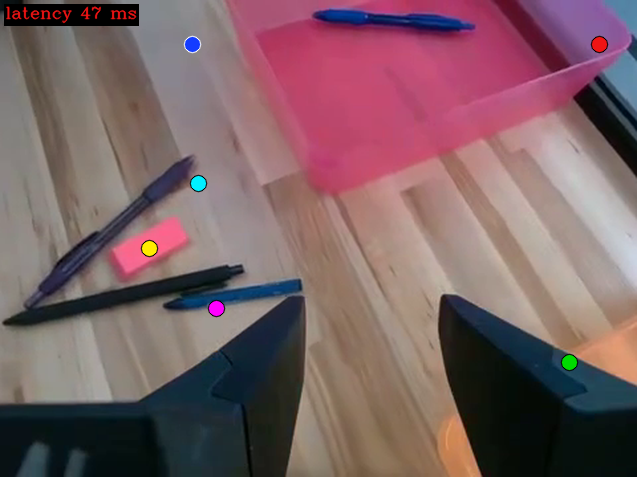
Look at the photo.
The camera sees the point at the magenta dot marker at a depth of 278 mm.
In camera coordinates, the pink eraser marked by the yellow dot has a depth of 288 mm.
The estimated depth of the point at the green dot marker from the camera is 69 mm.
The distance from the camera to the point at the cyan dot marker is 311 mm.
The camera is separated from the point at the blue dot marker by 359 mm.
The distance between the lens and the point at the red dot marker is 322 mm.
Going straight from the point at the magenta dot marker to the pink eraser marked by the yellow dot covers 61 mm.
